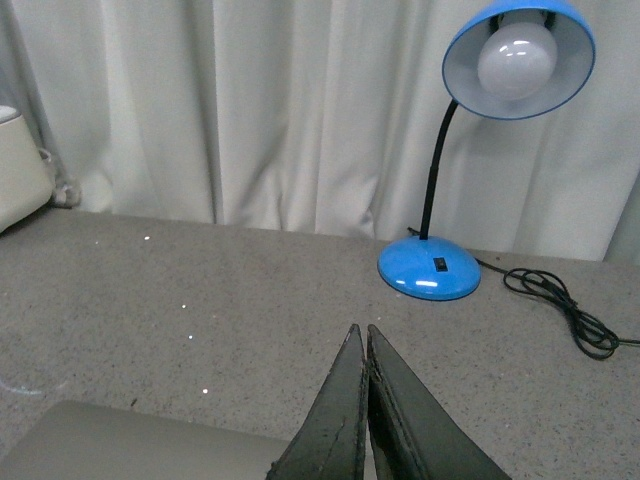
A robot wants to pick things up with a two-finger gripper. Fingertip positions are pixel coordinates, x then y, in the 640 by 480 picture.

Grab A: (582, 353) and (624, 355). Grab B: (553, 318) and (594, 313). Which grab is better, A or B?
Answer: B

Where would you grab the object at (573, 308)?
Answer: [[553, 311], [581, 306]]

